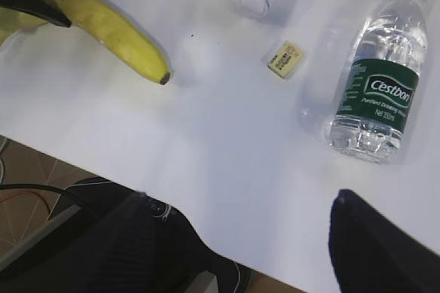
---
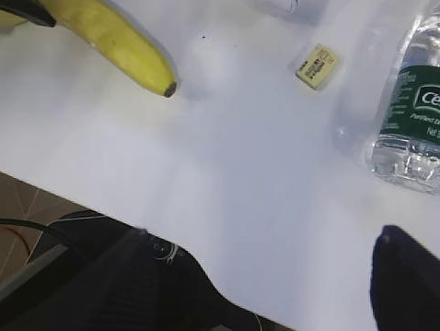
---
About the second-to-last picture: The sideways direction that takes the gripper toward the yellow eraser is right.
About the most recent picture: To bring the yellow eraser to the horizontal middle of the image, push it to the left.
